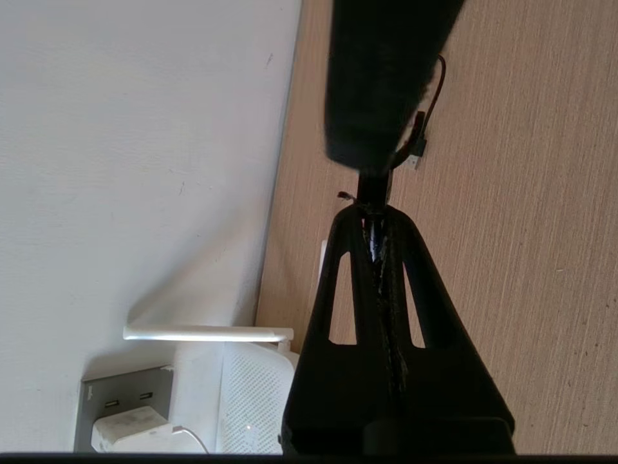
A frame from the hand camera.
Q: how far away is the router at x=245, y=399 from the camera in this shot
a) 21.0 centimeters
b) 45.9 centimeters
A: b)
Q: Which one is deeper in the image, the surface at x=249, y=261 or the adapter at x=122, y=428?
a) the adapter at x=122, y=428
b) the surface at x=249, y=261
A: b)
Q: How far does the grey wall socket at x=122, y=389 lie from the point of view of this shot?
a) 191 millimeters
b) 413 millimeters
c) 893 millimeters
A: b)
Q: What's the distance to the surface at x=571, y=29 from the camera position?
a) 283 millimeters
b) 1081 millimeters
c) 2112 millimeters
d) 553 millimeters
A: a)
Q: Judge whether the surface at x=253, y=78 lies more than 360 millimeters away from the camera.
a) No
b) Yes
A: b)
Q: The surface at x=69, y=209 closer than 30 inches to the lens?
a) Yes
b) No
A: a)
